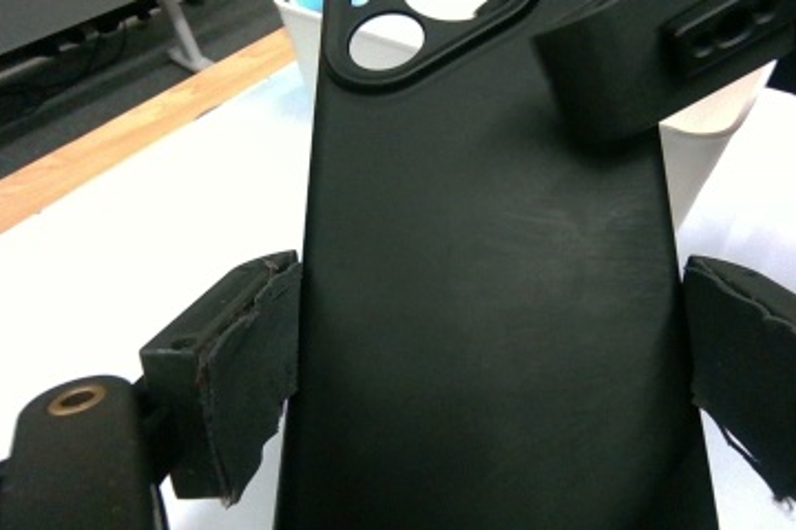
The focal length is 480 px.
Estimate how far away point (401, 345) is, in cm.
8.3
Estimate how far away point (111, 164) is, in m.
0.379
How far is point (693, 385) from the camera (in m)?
0.084
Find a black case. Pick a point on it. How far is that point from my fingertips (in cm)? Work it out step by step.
Where the fingertips would meet: pixel (487, 274), depth ≈ 11.2 cm
Black case: pixel (494, 414), depth ≈ 8.0 cm
Ahead = object depth - fingertip depth = 8.0 - 11.2 = -3.2 cm
Right of the fingertips ≈ -0.2 cm
Down from the fingertips ≈ 2.3 cm
Straight-line distance = √(ahead² + right² + down²) = √((-3.2)² + (-0.2)² + 2.3²) = 3.9 cm
